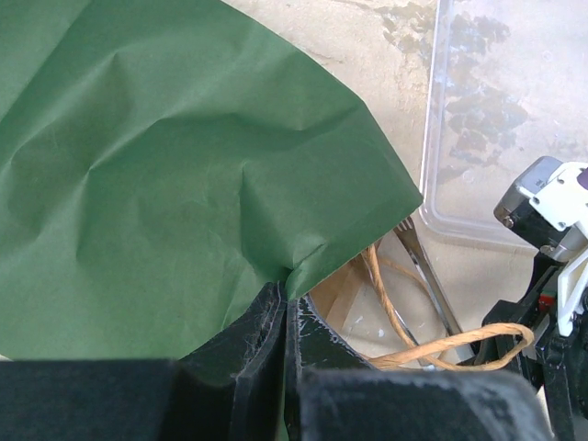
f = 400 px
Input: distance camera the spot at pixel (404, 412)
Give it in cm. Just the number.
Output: 3.1
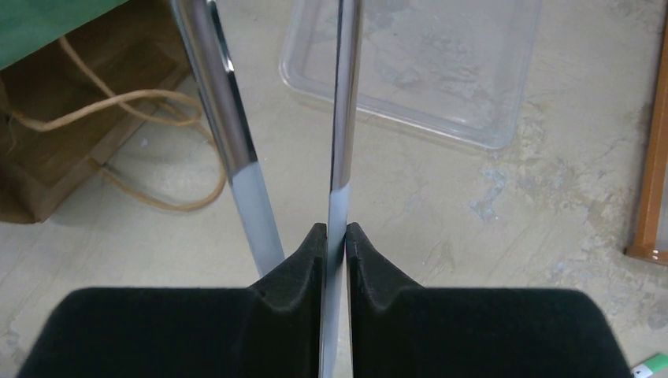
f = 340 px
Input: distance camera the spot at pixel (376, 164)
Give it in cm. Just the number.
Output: 34.3
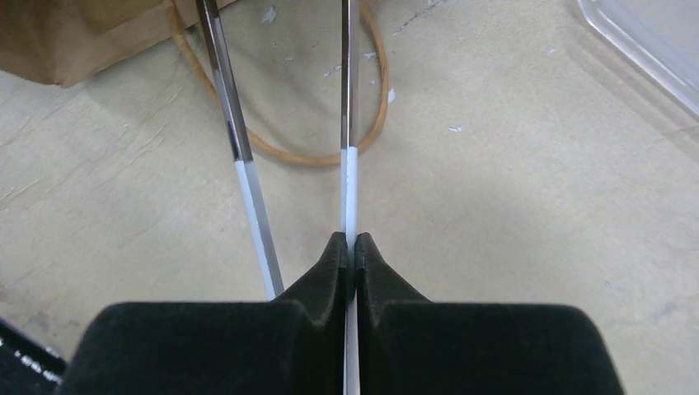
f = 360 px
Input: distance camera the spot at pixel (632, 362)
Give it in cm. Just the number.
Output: 19.4
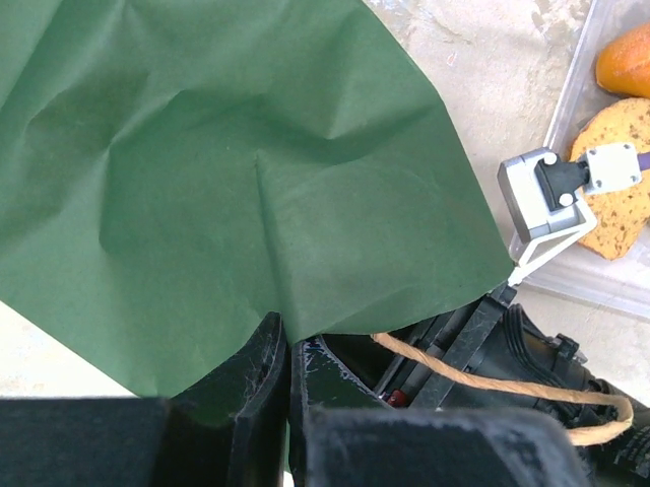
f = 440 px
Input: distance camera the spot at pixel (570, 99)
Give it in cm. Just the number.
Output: 33.0
